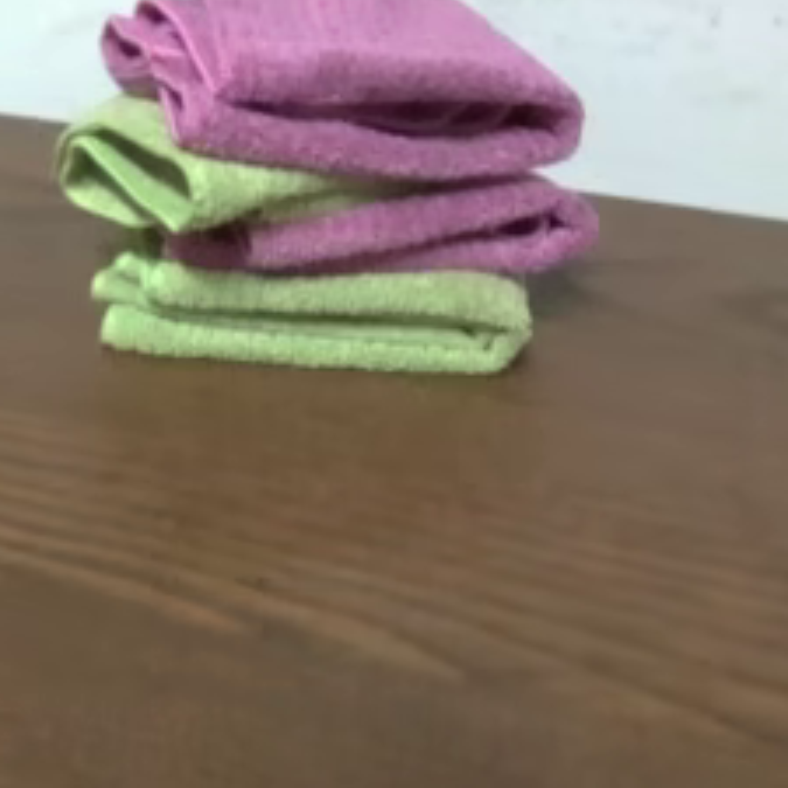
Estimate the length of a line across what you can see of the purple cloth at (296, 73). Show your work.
Physical size ≈ 16.3 cm
Opposite edges: (105, 64), (567, 86)
Size in the image = √((567 − 105)² + (86 − 64)²) = 463 px
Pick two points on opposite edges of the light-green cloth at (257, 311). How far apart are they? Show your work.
Physical size ≈ 15.9 cm
Opposite edges: (105, 303), (532, 328)
Size in the image = √((532 − 105)² + (328 − 303)²) = 428 px
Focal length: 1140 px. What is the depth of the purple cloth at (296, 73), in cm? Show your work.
Distance = focal length × physical size / size in the image = 1140 × 16.3 / 463 = 40.1 cm
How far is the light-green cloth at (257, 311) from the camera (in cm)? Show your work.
Distance = focal length × physical size / size in the image = 1140 × 15.9 / 428 = 42.4 cm
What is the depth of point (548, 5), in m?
0.584
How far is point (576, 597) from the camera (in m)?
0.338
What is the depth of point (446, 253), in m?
0.416
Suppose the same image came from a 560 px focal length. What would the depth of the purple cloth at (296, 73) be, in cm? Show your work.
Distance = focal length × physical size / size in the image = 560 × 16.3 / 463 = 19.7 cm
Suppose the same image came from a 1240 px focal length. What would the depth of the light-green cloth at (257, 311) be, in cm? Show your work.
Distance = focal length × physical size / size in the image = 1240 × 15.9 / 428 = 46.1 cm
